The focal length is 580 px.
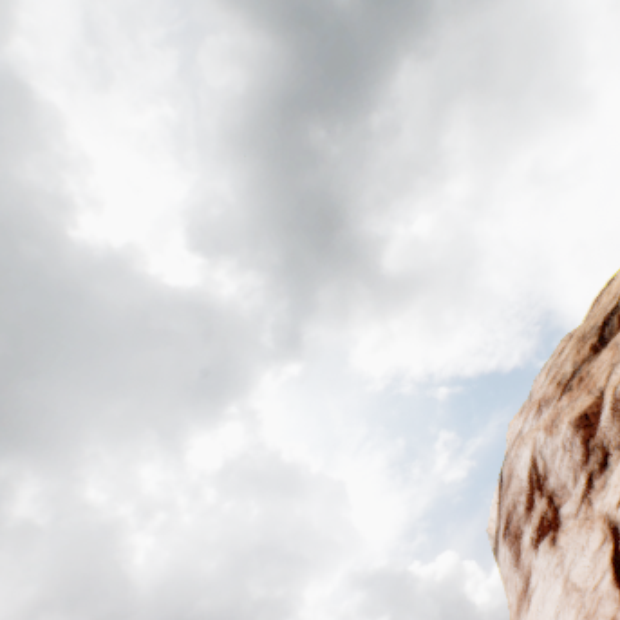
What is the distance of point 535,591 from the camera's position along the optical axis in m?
9.74

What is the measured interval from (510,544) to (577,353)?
16.3 ft

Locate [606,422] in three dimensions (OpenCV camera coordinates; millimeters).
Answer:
(5267, 2013, 9499)

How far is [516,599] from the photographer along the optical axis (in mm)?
10757

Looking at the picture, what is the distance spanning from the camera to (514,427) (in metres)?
16.3

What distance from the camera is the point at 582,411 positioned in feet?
34.1

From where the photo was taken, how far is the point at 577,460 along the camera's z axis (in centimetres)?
1013

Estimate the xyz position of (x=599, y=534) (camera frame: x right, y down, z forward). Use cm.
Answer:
(455, 354, 813)

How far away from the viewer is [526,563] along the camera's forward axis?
10.6 m

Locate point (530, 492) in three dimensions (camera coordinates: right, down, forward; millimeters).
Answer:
(4835, 4035, 11672)

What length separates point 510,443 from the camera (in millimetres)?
14408

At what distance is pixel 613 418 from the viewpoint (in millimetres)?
9315

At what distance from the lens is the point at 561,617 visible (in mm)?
7943

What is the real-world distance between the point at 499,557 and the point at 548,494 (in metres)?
2.50
